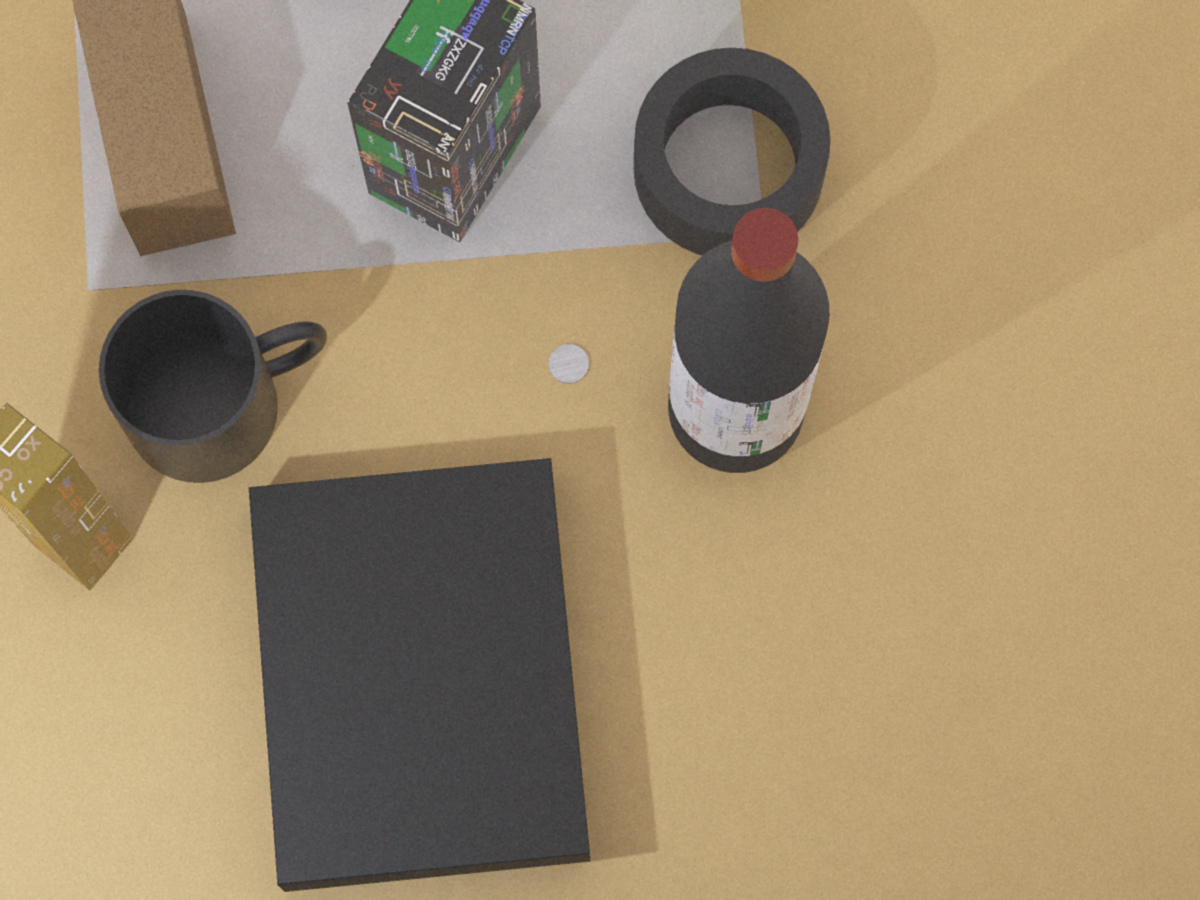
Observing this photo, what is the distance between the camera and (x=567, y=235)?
1669mm

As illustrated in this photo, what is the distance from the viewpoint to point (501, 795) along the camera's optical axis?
1.555 meters

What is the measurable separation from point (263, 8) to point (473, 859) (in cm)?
50.8

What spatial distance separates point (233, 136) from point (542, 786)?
41.6 centimetres

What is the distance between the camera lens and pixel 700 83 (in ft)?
5.388

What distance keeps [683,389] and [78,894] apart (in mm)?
421

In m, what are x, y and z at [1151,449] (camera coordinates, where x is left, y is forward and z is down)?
(-0.305, 1.640, 0.000)

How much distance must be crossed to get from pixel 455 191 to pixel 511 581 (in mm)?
211

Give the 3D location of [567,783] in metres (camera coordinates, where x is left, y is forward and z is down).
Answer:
(0.017, 1.557, 0.175)

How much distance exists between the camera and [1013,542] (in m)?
1.628

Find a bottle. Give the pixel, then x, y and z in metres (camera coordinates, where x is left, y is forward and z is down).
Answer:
(746, 346), at (-0.071, 1.433, -0.050)

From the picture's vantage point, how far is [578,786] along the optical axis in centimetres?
155.6

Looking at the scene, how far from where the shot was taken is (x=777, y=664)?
5.287 ft

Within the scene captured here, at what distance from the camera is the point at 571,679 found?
1570mm

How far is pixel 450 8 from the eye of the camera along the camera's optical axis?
154.4cm
